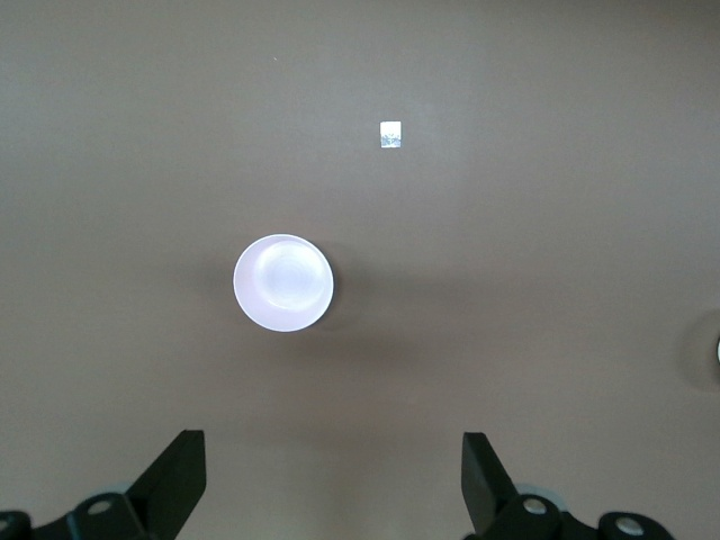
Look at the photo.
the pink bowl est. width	12.7cm.
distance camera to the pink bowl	57.2cm.
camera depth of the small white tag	53.3cm.
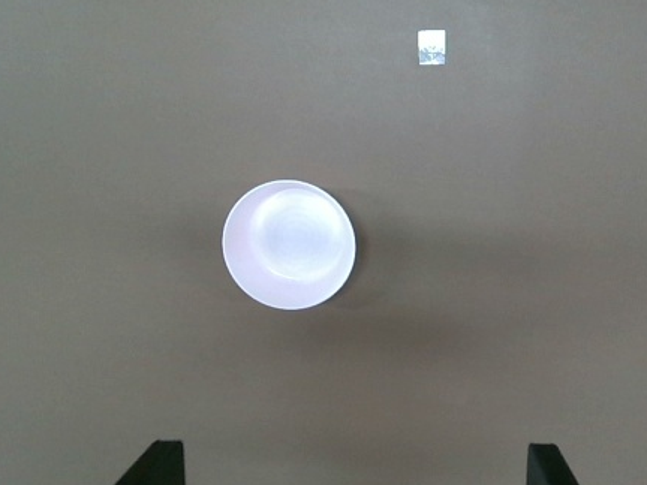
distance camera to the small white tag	53.3cm.
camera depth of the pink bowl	57.2cm.
